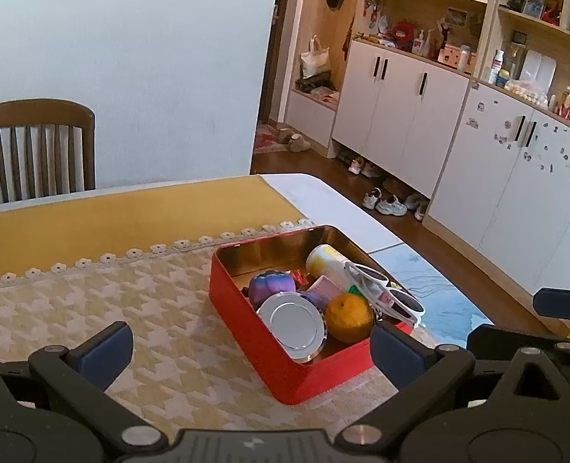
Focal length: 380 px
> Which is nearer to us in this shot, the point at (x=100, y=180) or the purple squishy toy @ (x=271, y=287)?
The purple squishy toy @ (x=271, y=287)
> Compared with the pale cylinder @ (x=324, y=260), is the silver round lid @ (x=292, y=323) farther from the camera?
No
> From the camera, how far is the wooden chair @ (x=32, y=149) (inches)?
Approx. 38.7 inches
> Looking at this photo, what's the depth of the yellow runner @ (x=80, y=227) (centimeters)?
Approx. 48.6 centimeters
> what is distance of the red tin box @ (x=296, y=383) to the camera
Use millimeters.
Approx. 311 millimeters
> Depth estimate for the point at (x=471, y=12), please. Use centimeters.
Approx. 191.0 centimeters
